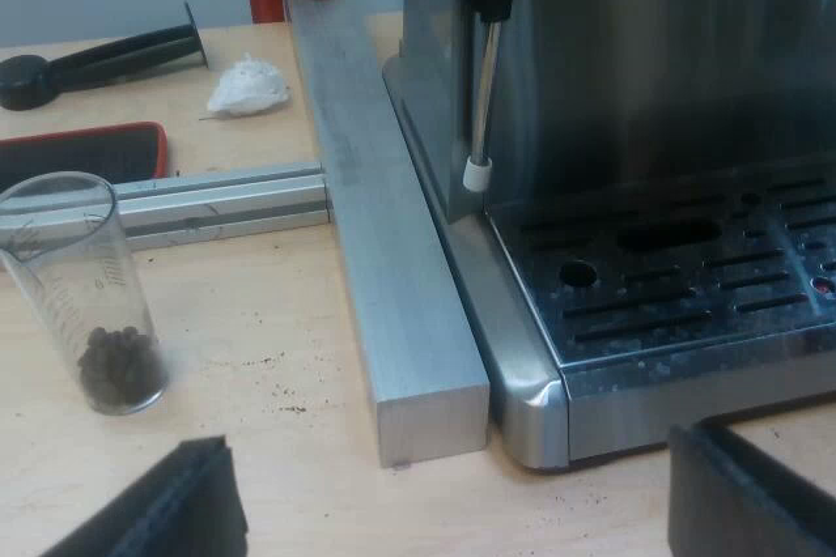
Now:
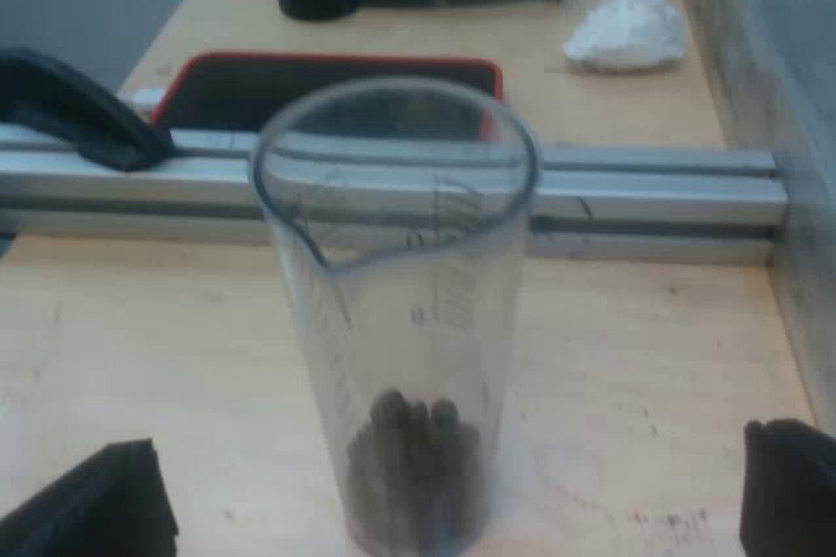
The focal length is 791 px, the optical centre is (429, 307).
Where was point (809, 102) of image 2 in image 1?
[326, 127]
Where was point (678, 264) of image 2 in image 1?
[280, 231]
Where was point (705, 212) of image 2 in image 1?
[282, 198]
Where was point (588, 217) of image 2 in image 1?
[216, 214]
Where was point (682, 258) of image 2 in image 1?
[281, 227]
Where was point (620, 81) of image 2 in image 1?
[249, 121]
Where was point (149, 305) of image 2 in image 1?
out of view
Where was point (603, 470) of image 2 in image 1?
[233, 346]
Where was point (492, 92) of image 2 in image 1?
[156, 143]
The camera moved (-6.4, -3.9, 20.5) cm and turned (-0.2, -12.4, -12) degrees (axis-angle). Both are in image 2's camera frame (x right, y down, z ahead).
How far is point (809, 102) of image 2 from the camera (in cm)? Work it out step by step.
Match in image 1: (326, 127)
Lens distortion: small
Without the rotation = (326, 127) rotated by (0.2, 12.4, 12) degrees = (537, 124)
Shift in x = 537 - 809 = -272 px
Pixels from centre = 537 - 429 = 108 px
Depth = (focal length · move right - pixels from centre · move ahead) / shift = (791 · (-6.4) - 108 · 20.5) / (-272) = (-5062.4 - 2214) / (-272) = -7276.4 / (-272) = 26.8 cm
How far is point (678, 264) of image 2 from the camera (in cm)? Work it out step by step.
Match in image 1: (280, 231)
Lens distortion: small
Without the rotation = (280, 231) rotated by (0.2, 12.4, 12) degrees = (471, 218)
Shift in x = 471 - 678 = -207 px
Pixels from centre = 471 - 429 = 42 px
Depth = (focal length · move right - pixels from centre · move ahead) / shift = (791 · (-6.4) - 42 · 20.5) / (-207) = (-5062.4 - 861) / (-207) = -5923.4 / (-207) = 28.6 cm
